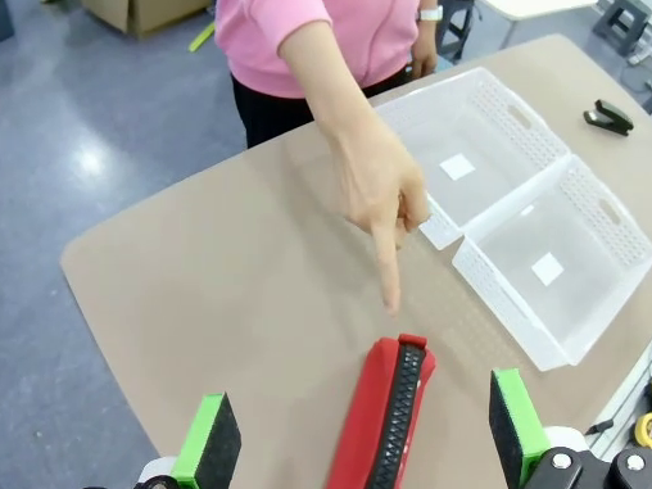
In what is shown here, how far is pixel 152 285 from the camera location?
533mm

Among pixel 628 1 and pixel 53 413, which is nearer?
pixel 53 413

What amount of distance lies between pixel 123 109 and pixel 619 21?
3469mm

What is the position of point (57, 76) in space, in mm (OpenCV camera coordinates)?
(-1307, -831, 1908)

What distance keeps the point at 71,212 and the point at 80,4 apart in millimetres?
1543

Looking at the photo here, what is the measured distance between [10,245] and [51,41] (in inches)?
50.31

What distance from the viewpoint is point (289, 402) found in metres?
0.493

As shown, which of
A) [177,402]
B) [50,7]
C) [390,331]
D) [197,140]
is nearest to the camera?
[177,402]

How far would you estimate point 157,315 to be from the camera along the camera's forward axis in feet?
1.693

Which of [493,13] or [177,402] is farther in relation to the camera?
[493,13]

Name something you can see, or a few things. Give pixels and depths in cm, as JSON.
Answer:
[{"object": "red pouch", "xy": [379, 440], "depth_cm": 39.8}]

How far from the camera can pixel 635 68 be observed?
2.718 m

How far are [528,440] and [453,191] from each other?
60.7 centimetres

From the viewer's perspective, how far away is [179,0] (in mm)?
2016

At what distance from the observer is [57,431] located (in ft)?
3.893

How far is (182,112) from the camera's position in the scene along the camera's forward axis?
1.871 m

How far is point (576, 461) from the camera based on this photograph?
0.280 ft

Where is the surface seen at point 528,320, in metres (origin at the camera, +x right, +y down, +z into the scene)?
(0.241, 0.089, 0.515)
